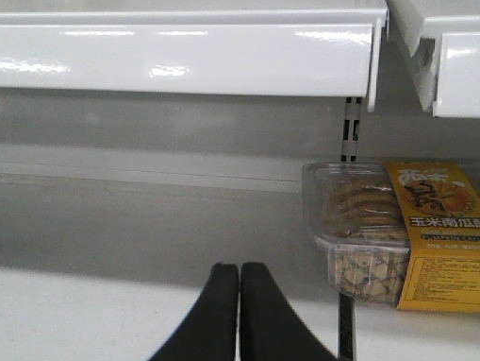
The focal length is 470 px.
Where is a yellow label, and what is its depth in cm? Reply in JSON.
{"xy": [427, 238], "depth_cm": 39.5}
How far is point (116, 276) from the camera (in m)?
0.515
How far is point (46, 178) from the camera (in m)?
0.726
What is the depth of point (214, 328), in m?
0.085
